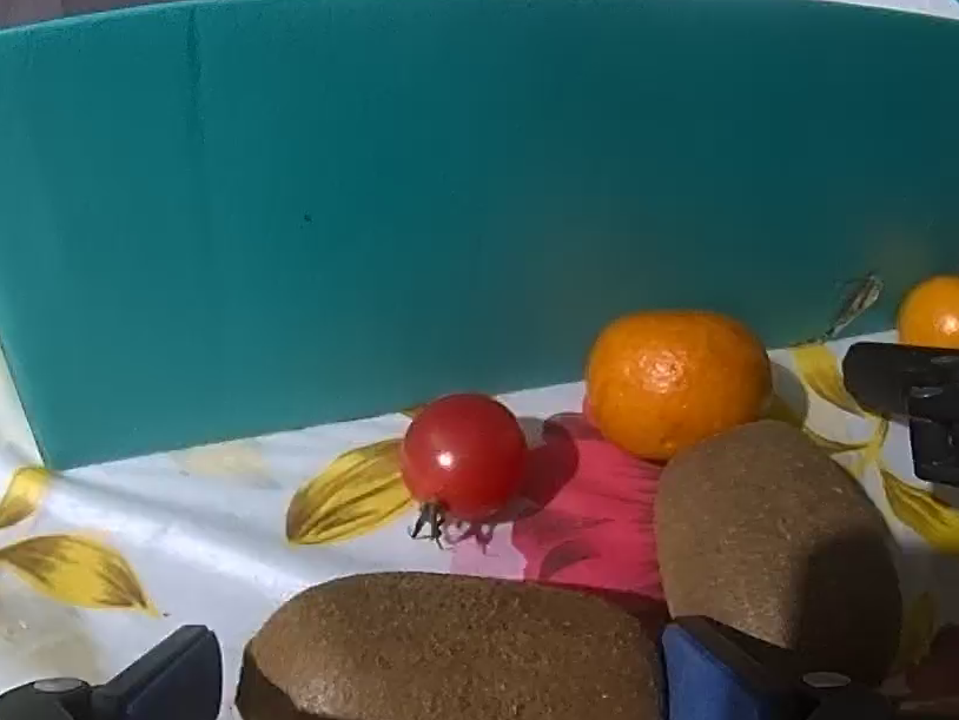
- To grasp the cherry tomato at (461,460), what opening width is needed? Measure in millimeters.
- ~27 millimeters
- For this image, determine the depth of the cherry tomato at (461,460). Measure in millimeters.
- ~185 millimeters
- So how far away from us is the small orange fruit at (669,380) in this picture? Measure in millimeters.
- ~188 millimeters
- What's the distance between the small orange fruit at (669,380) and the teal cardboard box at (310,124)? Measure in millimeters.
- ~93 millimeters
